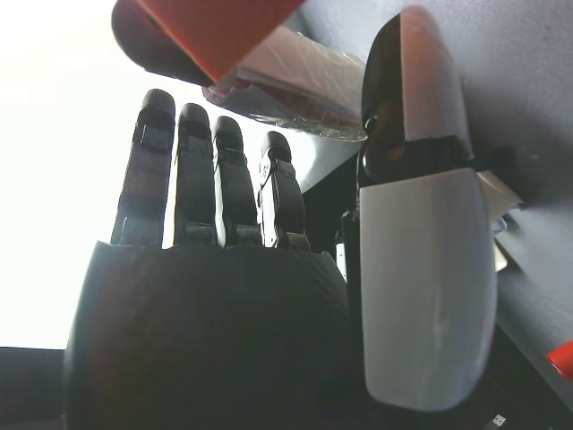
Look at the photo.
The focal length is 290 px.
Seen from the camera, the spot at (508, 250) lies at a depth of 30.2 cm.
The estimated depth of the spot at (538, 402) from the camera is 57.1 cm.
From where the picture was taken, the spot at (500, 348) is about 62.7 cm away.
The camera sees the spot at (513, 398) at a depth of 59.4 cm.
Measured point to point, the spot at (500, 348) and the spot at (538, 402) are 12.5 cm apart.
